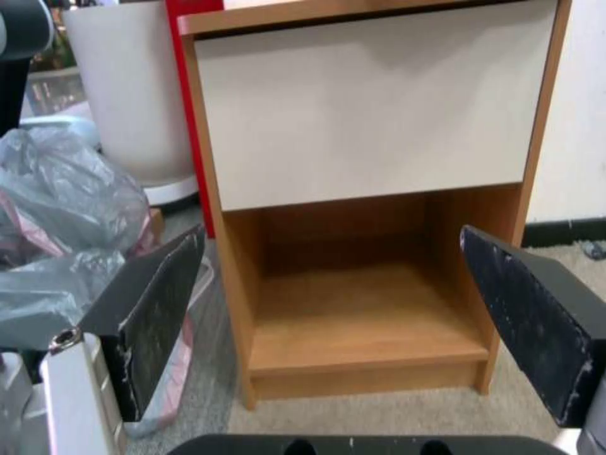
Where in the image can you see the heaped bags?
(62, 208)

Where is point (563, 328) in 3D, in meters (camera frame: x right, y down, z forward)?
(0.064, 0.019, 0.074)

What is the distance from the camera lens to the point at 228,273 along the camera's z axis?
0.407 m

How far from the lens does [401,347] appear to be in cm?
47.5

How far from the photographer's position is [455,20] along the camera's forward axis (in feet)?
0.959

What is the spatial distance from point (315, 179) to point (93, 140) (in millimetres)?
1028

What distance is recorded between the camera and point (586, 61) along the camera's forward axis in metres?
0.592

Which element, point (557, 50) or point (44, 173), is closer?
point (557, 50)

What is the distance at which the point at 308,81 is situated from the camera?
31.6 centimetres

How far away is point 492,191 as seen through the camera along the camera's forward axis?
16.64 inches

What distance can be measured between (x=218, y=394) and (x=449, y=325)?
0.394 metres

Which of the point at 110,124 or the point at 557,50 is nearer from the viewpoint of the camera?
the point at 557,50

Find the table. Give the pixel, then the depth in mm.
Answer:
(372, 114), 326 mm

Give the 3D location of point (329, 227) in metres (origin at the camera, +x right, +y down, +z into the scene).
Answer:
(0.067, 0.002, 0.727)

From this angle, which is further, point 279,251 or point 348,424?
point 279,251

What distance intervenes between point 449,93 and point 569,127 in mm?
517

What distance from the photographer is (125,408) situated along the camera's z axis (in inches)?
3.05

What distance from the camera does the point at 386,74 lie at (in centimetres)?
31.2

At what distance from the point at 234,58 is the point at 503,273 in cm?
28.6
